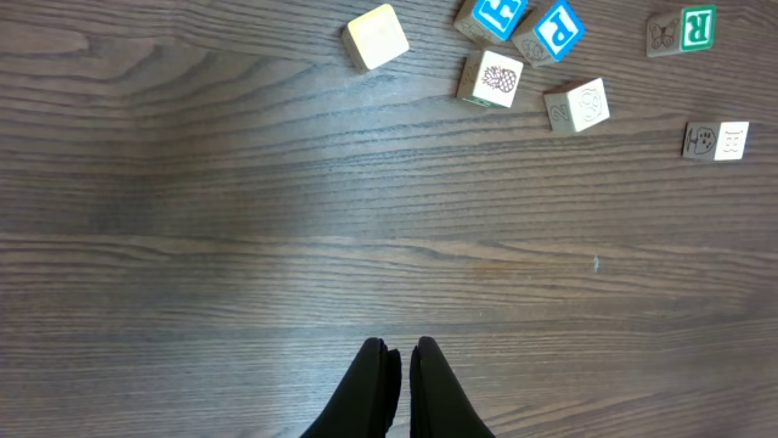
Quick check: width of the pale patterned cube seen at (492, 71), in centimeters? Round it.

4 cm

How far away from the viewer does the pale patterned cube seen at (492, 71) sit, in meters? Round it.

I'd estimate 0.26 m.

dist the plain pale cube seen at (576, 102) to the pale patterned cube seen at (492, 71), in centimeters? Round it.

Roughly 7 cm.

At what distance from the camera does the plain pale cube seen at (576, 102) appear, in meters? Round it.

0.28 m or so.

